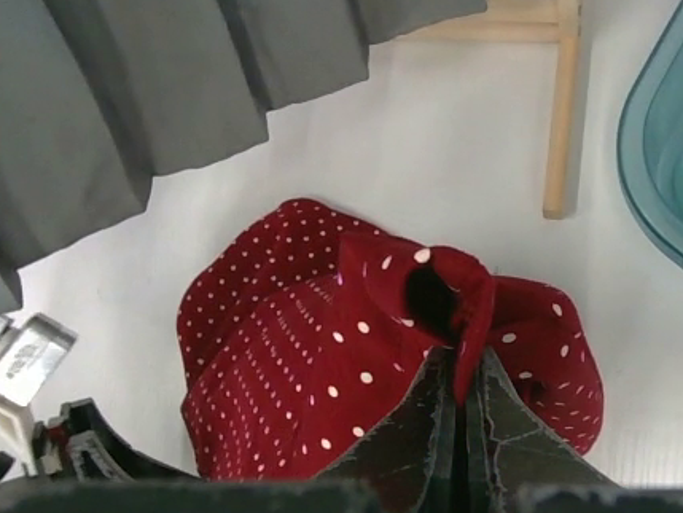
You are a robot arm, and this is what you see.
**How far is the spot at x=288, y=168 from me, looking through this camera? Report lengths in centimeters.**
53.8

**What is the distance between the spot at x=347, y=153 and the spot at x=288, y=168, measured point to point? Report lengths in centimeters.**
4.7

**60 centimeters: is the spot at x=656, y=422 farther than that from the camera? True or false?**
False

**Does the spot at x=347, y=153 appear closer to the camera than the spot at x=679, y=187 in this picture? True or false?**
False

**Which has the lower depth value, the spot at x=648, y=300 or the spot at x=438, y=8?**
spot at x=438, y=8

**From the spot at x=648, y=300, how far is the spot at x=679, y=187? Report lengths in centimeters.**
8.1

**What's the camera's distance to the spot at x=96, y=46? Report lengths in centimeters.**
30.7

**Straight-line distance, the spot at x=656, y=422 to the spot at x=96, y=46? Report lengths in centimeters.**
36.8

